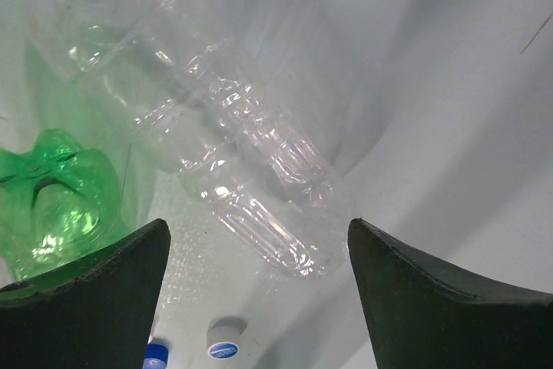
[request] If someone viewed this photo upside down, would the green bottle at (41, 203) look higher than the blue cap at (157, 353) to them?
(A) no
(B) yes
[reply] A
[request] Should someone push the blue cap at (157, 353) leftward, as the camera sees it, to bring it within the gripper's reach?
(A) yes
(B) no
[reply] B
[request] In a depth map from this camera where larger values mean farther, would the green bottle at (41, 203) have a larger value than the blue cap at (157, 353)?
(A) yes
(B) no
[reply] B
